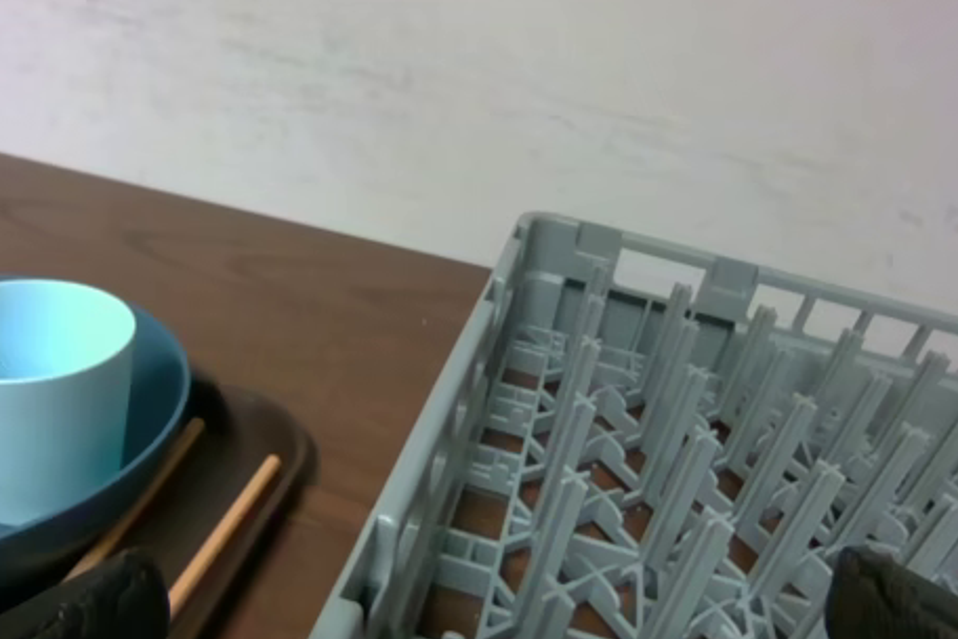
### Which way does the light blue cup travel if it's shoved outward, away from the photo's middle, right or left?
a. left
b. right
a.

### Which side of the light blue cup is its near side to the gripper, left or right, as the camera sees it?
a. right
b. left
a.

